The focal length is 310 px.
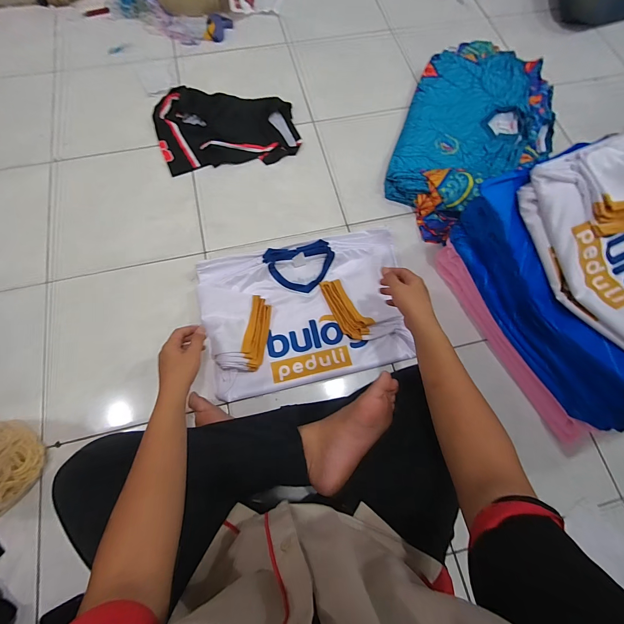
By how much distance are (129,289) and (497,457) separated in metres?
0.81

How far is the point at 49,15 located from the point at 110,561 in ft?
5.79

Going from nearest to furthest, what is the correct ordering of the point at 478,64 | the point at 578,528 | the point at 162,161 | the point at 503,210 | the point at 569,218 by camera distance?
1. the point at 569,218
2. the point at 503,210
3. the point at 578,528
4. the point at 162,161
5. the point at 478,64

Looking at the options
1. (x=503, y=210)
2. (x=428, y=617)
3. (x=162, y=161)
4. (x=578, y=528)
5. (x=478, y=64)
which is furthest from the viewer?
(x=478, y=64)

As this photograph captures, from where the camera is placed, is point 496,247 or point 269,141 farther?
point 269,141

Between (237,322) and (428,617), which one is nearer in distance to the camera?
(428,617)

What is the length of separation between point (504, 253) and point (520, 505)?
484 mm

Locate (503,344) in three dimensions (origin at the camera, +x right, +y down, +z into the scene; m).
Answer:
(0.456, 0.077, 0.731)

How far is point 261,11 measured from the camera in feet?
3.78

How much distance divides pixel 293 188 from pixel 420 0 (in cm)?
114.8

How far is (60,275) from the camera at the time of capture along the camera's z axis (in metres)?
0.79

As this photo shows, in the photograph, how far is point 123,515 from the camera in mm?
399

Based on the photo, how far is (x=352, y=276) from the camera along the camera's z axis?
798 millimetres

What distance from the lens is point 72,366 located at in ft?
2.32

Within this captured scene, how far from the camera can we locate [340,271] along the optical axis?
79.9 centimetres

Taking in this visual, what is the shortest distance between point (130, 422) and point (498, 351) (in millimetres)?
894

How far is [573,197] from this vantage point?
21.77 inches

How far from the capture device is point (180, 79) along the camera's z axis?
1.02 meters

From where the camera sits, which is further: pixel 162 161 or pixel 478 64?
pixel 478 64

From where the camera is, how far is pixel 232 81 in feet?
3.33

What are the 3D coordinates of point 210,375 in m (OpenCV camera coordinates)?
(-0.234, 0.147, 0.706)

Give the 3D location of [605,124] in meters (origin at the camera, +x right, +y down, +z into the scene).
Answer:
(1.124, -0.717, 1.177)

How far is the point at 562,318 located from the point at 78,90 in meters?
1.53
